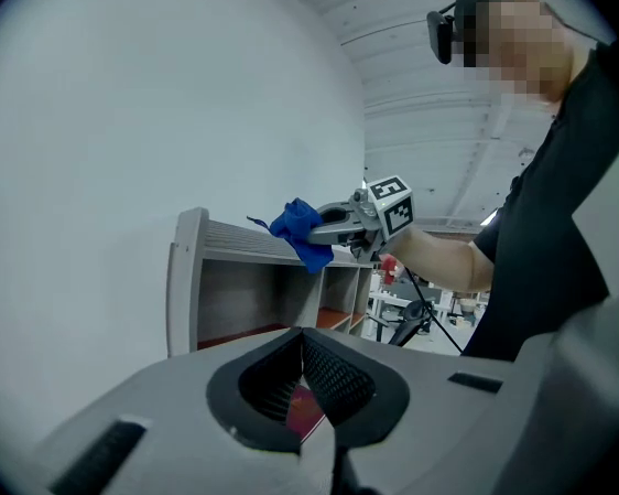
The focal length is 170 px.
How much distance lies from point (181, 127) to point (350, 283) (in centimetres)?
74.8

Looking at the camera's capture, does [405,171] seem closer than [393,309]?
Yes

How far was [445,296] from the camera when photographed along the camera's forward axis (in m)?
2.178

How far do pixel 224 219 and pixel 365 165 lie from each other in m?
2.967

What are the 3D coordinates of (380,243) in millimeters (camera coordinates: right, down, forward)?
(124, -8, 279)

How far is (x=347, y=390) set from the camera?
0.213 feet

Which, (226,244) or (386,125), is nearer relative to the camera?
(226,244)

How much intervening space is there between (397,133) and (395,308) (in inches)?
131.35

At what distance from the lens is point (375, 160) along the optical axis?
246.9 centimetres

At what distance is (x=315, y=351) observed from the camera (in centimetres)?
9.1

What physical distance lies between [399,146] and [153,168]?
7.664ft

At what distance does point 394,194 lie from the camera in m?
0.240

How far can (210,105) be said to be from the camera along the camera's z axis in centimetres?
26.3

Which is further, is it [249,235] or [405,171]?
[405,171]

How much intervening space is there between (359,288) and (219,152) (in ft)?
2.953

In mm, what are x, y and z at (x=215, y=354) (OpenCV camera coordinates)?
(-48, 55, 69)

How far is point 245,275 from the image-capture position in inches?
15.49

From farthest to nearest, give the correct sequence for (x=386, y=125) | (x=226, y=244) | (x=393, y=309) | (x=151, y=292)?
(x=393, y=309)
(x=386, y=125)
(x=226, y=244)
(x=151, y=292)

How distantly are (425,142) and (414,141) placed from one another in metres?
0.135

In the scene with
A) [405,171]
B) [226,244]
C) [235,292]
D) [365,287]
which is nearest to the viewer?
[226,244]

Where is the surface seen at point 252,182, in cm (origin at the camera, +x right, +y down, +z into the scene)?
(-14.1, -16.4, 38.7)

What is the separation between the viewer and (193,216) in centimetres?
19.5

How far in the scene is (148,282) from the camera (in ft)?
0.711
